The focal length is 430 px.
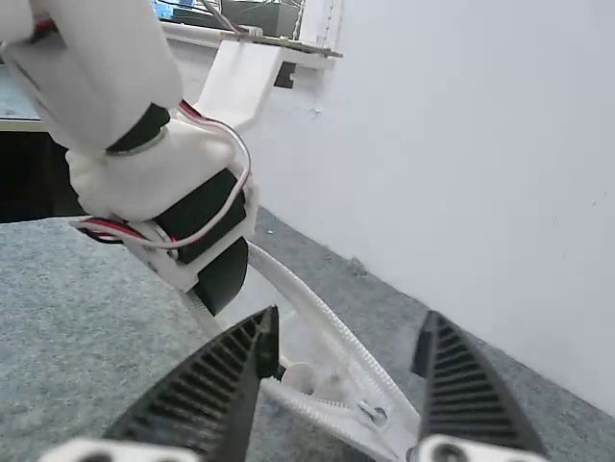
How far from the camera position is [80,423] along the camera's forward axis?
0.280m

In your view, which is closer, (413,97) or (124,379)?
(124,379)

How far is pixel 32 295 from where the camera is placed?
0.381 meters

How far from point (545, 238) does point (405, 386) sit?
0.204m

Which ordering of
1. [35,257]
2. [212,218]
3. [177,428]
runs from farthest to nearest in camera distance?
[35,257] → [212,218] → [177,428]

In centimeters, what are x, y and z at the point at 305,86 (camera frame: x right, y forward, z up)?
(-1.6, 62.3, 20.9)

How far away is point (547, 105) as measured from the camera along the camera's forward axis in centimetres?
41.4

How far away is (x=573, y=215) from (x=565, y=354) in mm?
136

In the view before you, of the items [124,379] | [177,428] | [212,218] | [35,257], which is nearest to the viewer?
[177,428]

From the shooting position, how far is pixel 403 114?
521 millimetres

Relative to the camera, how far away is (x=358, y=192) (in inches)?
22.87

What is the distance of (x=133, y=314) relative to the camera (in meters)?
0.383

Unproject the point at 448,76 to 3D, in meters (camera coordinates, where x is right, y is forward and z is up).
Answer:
(0.145, 0.477, 0.170)

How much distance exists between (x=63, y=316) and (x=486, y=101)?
0.448 metres

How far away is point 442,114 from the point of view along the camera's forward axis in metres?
0.487

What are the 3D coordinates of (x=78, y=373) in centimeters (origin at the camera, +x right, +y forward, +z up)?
(-17.3, 31.6, -10.3)

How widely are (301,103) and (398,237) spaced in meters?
0.247

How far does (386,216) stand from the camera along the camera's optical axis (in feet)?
1.814

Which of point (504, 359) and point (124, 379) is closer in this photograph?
point (124, 379)

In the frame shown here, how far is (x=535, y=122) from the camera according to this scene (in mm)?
422

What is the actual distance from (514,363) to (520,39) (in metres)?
0.319

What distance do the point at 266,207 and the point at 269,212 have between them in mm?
31

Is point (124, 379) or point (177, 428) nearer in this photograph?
point (177, 428)
